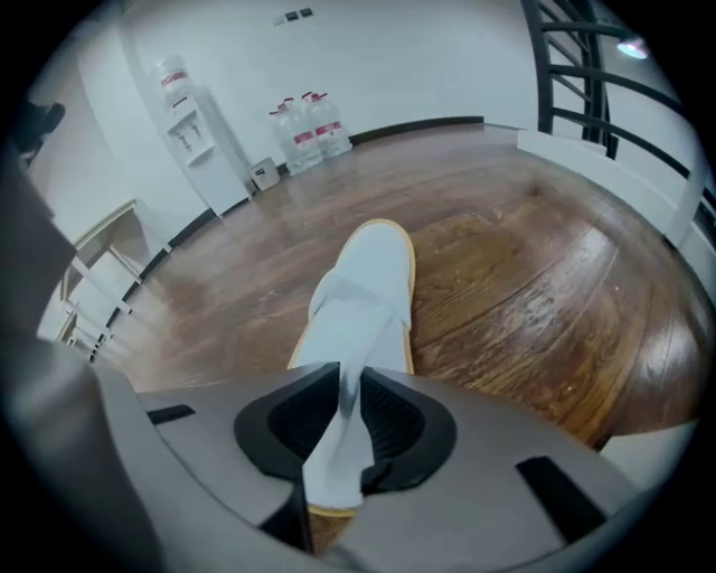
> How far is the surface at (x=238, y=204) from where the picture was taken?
107.4 cm
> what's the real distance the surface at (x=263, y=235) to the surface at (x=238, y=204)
99.1 cm
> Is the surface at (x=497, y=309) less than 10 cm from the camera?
nope
